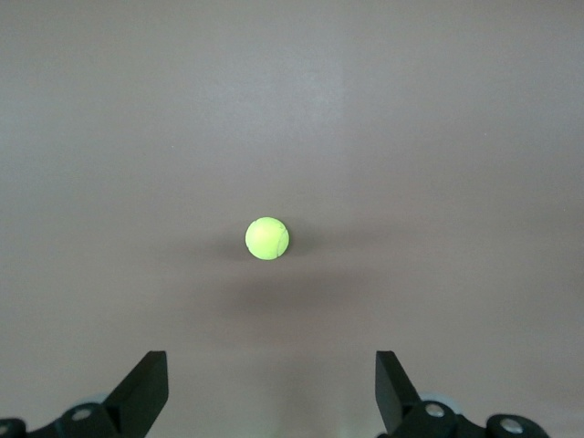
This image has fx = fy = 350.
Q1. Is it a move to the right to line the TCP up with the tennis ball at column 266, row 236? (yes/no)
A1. no

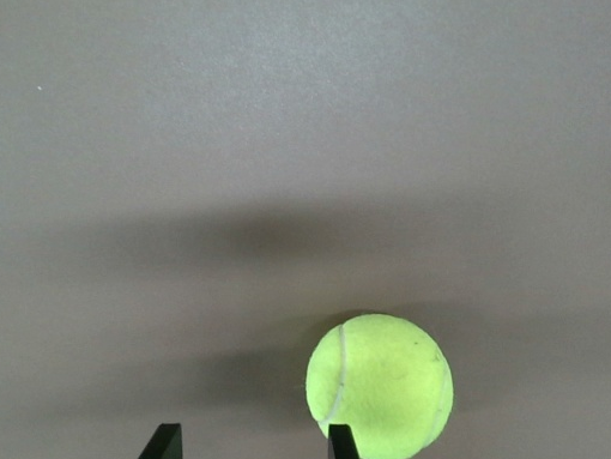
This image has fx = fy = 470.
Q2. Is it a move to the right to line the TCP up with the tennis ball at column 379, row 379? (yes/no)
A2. yes

